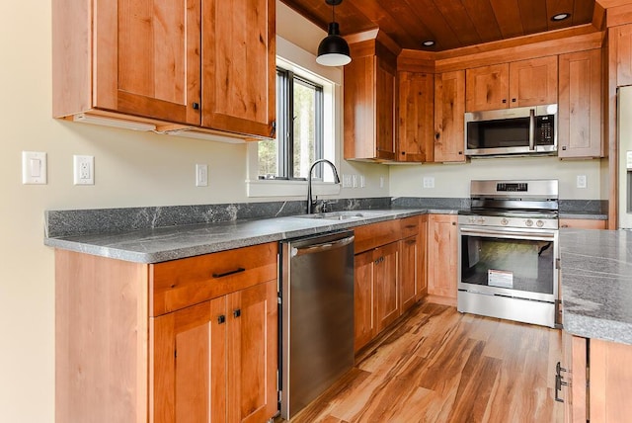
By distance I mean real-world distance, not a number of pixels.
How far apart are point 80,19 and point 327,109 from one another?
2182mm

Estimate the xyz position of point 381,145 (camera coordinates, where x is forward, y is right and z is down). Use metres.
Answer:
(3.42, 0.58, -0.58)

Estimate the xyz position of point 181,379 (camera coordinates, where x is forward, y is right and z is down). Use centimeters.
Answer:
(129, -45, 56)

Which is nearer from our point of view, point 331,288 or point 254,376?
point 254,376

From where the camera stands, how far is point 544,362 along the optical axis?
243cm

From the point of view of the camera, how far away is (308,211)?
278 cm

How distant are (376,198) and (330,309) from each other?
222cm

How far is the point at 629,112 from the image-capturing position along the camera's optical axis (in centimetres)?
260

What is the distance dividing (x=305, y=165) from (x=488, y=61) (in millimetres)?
2046

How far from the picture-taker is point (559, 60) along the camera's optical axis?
3.31 meters

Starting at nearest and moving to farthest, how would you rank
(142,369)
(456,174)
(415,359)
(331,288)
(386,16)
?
(142,369)
(331,288)
(415,359)
(386,16)
(456,174)

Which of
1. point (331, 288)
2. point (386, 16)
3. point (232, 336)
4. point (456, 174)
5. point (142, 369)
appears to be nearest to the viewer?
point (142, 369)

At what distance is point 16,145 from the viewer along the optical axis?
1.40 metres

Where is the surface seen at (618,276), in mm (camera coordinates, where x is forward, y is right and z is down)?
(874, 689, 147)

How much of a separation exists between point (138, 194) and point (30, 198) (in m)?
0.44

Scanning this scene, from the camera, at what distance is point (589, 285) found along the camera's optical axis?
80 cm

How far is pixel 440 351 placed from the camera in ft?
8.52

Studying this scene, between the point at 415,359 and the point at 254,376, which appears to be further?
the point at 415,359

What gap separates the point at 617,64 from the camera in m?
2.77

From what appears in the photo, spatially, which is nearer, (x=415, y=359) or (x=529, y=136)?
(x=415, y=359)

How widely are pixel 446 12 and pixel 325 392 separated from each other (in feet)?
9.33

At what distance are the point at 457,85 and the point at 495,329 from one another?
228cm

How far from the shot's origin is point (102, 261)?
1.30 m
